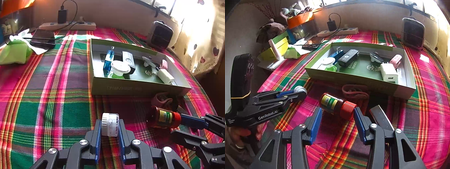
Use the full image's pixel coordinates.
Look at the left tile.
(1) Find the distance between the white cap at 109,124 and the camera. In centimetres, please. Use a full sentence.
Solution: The white cap at 109,124 has a depth from the camera of 10.5 cm.
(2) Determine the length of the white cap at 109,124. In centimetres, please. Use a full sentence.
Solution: Lengthwise, the white cap at 109,124 comes in at around 2.6 cm.
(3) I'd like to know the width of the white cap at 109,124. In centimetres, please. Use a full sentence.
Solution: Measured across, the white cap at 109,124 comes to 1.9 cm.
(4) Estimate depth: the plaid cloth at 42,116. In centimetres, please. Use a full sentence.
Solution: The plaid cloth at 42,116 is at a depth of 11.5 cm.
